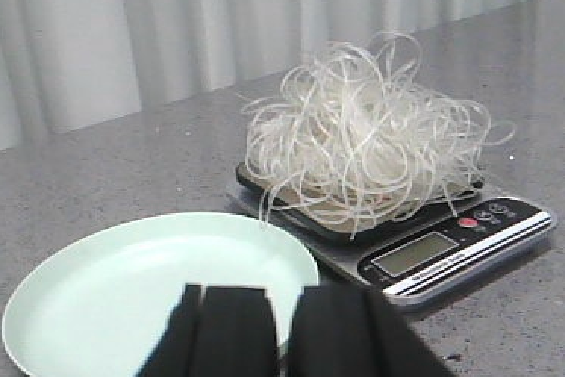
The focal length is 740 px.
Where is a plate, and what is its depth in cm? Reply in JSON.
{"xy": [84, 318], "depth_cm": 44.9}
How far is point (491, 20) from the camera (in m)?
1.022
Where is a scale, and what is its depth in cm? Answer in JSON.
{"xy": [424, 256], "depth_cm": 44.8}
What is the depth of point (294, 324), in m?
0.105
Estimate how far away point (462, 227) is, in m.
0.475
